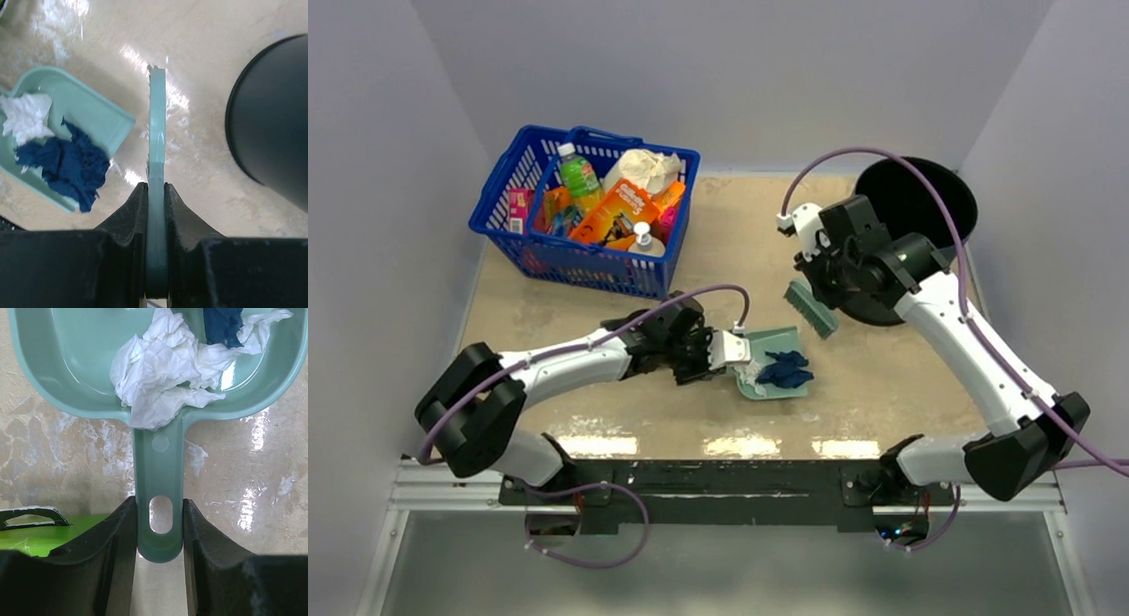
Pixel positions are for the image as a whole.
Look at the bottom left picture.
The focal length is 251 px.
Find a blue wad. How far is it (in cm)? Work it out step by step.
Pixel: (222, 324)
Opposite edges: (205, 328), (239, 328)
Size in pixels = 239 − 205 = 34 px
Real size ≈ 1.7 cm
Distance = focal length × real size / size in pixels = 251 × 1.7 / 34 = 12.5 cm
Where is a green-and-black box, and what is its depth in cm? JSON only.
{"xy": [30, 539], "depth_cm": 15.3}
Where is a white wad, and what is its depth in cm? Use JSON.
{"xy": [157, 369], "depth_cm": 11.8}
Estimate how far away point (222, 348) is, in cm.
12.2
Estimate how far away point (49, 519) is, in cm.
17.2
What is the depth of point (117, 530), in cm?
9.5
